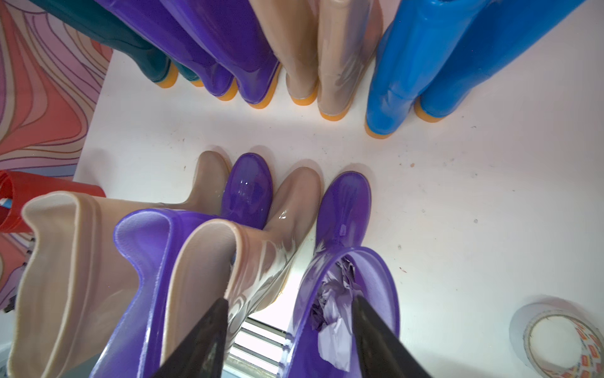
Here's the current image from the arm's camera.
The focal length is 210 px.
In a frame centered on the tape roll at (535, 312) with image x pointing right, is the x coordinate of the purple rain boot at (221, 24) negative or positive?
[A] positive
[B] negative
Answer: B
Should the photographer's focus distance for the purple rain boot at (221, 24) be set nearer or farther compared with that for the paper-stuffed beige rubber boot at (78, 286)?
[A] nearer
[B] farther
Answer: B
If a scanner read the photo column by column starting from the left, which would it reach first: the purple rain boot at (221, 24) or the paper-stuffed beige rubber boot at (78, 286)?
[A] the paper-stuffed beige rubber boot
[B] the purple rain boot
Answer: A
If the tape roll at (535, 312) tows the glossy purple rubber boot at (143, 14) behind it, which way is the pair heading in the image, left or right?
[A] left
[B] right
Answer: B
